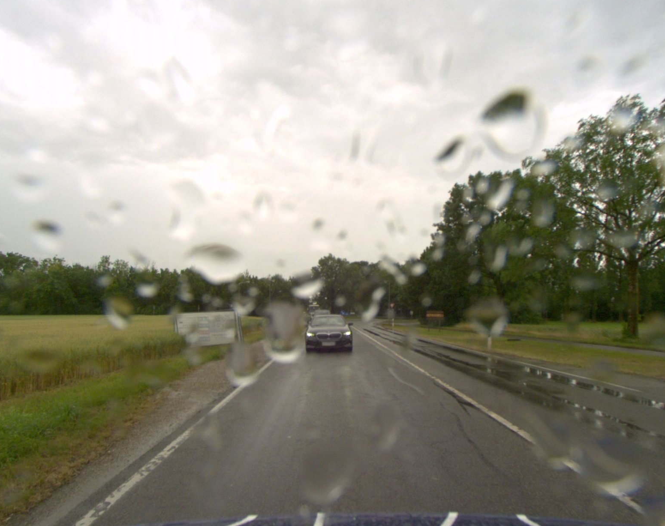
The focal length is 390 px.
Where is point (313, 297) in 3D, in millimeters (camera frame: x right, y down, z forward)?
(-3821, 6900, 75858)

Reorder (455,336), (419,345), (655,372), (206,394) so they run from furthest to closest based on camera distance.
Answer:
(455,336) → (419,345) → (655,372) → (206,394)

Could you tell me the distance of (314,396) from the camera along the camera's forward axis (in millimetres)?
7431

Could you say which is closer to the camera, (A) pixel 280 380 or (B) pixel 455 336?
(A) pixel 280 380

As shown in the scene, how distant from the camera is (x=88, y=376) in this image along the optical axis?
1078 cm

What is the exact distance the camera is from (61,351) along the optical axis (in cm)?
1037

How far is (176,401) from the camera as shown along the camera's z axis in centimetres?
735

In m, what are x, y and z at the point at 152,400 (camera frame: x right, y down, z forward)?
(-3.64, 2.77, 7.49)

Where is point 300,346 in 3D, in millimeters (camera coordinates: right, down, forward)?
(-1560, 4071, 18503)

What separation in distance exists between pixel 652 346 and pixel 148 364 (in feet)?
73.5

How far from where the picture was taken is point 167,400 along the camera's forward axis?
24.6 feet

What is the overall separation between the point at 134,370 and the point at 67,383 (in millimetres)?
2914

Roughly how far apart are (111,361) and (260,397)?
7.35 meters

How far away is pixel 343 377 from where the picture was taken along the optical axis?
953cm

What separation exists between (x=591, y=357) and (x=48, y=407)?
1755cm

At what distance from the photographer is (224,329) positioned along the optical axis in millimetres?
20387

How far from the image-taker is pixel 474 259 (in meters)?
35.8

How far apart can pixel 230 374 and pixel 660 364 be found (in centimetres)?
1387

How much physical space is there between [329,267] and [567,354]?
194 ft

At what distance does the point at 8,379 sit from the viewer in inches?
315

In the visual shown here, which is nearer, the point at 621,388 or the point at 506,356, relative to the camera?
the point at 621,388

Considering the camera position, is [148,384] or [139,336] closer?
[148,384]

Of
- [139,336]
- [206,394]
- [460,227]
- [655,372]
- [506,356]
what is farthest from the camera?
[460,227]
